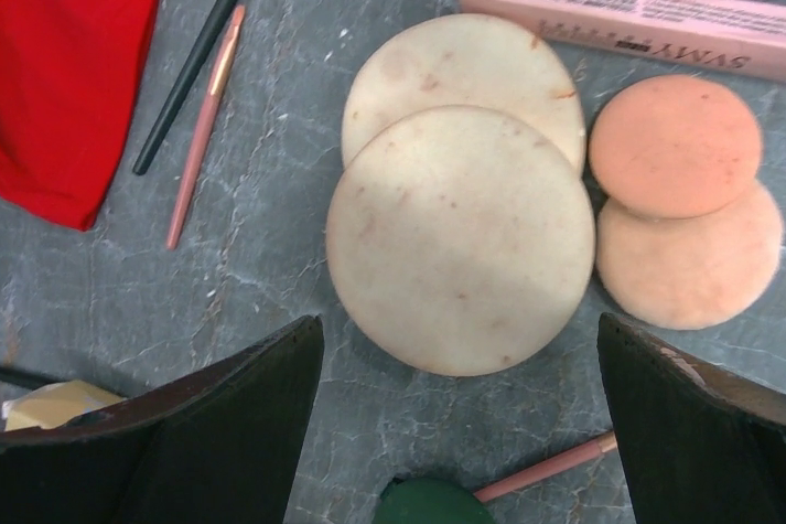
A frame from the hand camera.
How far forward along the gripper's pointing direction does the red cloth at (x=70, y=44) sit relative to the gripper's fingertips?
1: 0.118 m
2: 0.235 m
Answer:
1
